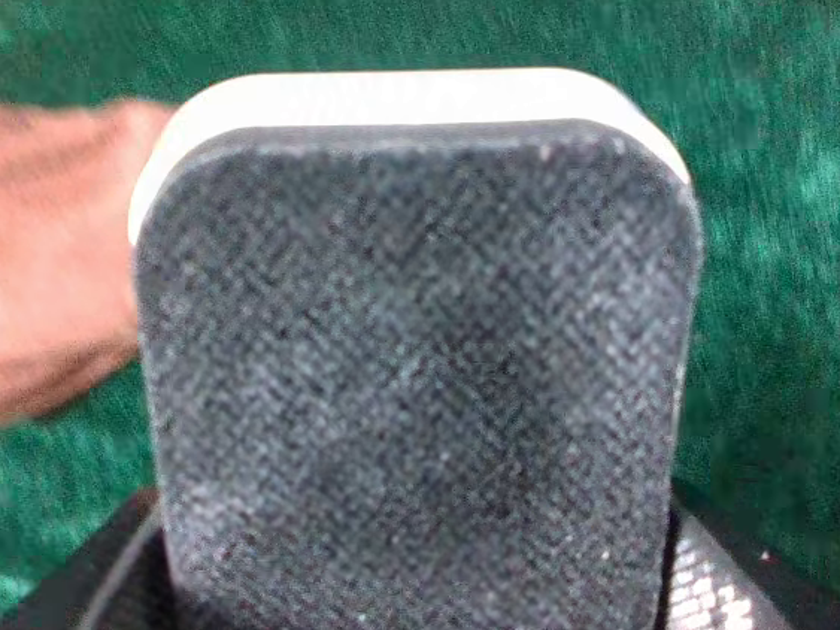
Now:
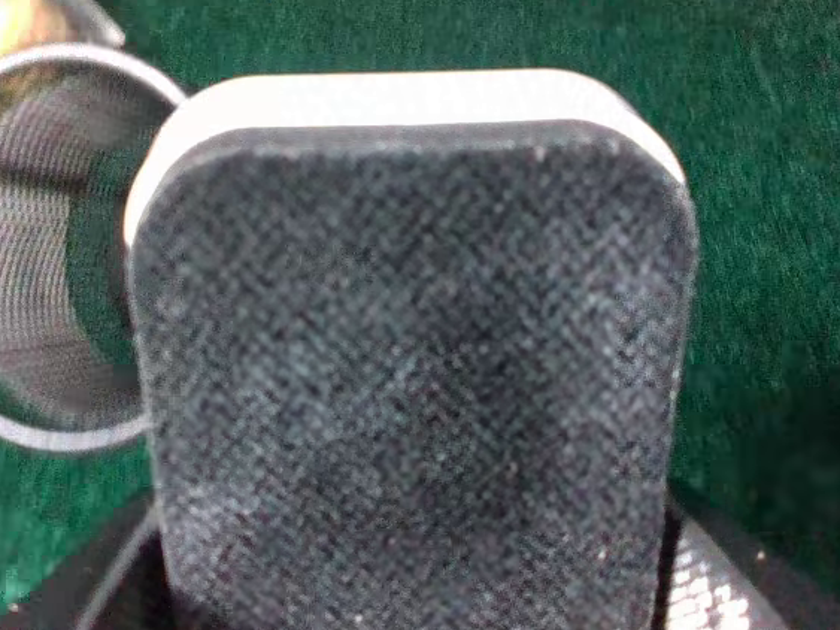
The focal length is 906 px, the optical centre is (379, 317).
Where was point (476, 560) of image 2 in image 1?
moved
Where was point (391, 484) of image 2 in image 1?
moved
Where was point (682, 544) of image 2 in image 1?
moved
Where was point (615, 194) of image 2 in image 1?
moved
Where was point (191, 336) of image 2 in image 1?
moved
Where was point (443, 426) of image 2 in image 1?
moved
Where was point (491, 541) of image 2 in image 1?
moved
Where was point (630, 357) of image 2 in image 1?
moved
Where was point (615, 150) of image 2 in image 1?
moved
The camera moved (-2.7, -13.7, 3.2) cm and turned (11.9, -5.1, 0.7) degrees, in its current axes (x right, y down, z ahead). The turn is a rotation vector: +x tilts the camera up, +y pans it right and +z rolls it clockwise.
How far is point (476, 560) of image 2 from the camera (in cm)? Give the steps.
In image 1: it moved, so can't triangulate
Estimated depth ≈ 8.9 cm
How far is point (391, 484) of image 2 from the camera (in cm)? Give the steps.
In image 1: it moved, so can't triangulate
Estimated depth ≈ 8.6 cm
